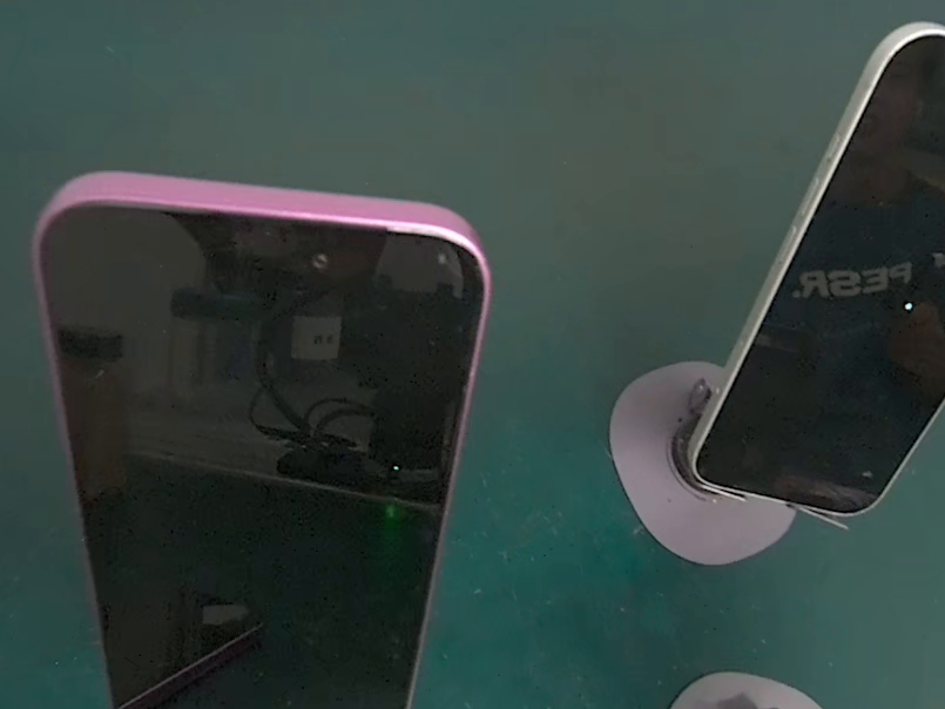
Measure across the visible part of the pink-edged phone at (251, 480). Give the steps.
Real size ≈ 6.8 cm
Opposite edges: (70, 462), (448, 501)
Apparent size = √((448 - 70)² + (501 - 462)²) = 380 px
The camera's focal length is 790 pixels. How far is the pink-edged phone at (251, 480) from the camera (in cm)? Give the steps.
Distance from the camera = focal length × real size / apparent size = 790 × 6.8 / 380 = 14.1 cm
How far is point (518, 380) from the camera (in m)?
0.331
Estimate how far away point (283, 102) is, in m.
0.362
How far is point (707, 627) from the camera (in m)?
0.306
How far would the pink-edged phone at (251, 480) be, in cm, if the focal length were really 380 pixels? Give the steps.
Distance from the camera = focal length × real size / apparent size = 380 × 6.8 / 380 = 6.8 cm
